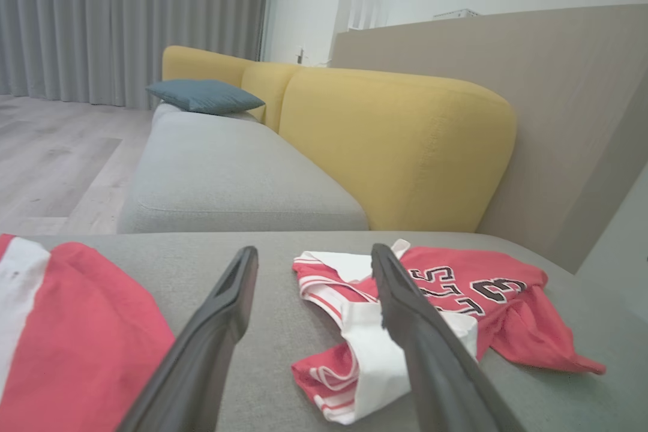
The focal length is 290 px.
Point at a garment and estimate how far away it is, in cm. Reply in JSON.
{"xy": [52, 338], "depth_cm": 19.0}
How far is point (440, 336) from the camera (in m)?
0.068
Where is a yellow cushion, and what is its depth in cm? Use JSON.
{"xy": [404, 134], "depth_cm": 70.2}
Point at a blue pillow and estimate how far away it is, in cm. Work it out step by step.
Location: (207, 96)
Edge pixels: (154, 95), (257, 98)
Span in the image = √((257 - 154)² + (98 - 95)²) = 103 px
Real span ≈ 56.7 cm
Depth = focal length × real span / span in the image = 290 × 56.7 / 103 = 159.6 cm
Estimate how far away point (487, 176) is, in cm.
74.0
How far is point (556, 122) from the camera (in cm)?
68.3
